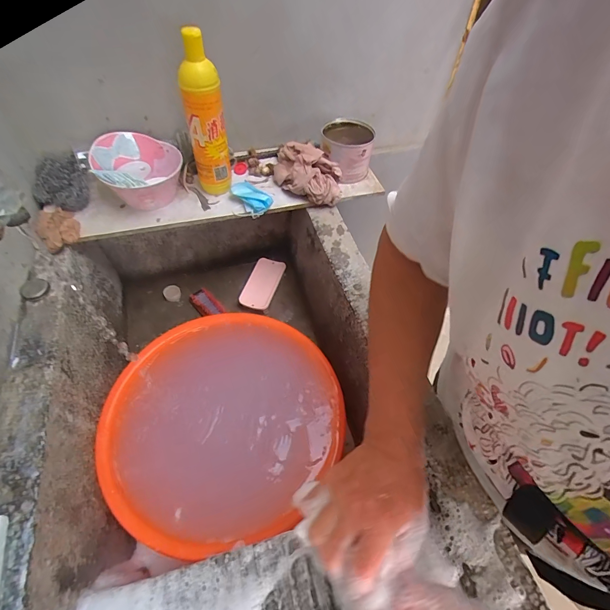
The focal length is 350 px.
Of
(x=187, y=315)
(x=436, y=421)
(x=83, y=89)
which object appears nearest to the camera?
(x=436, y=421)

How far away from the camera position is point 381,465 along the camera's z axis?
0.336 metres

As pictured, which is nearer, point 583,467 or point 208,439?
point 583,467

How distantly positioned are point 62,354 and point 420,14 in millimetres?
791

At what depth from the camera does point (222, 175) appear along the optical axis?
0.604m

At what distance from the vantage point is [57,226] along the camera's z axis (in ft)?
1.768

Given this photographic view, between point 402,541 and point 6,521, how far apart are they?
37.5cm

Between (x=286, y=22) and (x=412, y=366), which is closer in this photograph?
(x=412, y=366)

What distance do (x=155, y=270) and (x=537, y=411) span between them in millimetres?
732

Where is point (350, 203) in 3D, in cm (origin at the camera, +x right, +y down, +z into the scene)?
(8.3, -18.6, 64.6)

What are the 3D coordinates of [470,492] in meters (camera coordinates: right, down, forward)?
(0.180, 0.204, 0.384)

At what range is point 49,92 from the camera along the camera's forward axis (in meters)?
0.536

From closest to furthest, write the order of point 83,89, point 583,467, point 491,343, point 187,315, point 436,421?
1. point 583,467
2. point 491,343
3. point 436,421
4. point 83,89
5. point 187,315

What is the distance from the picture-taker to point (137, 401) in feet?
1.762

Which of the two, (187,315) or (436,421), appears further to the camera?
(187,315)

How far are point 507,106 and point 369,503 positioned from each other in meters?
0.305

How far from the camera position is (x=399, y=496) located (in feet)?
1.030

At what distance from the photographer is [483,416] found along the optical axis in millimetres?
327

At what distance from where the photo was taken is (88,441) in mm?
478

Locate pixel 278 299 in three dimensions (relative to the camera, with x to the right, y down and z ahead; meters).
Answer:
(-0.060, -0.013, 0.784)

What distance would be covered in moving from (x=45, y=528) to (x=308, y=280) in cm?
52.2

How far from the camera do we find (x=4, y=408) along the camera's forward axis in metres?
0.413

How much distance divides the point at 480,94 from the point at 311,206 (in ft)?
1.521
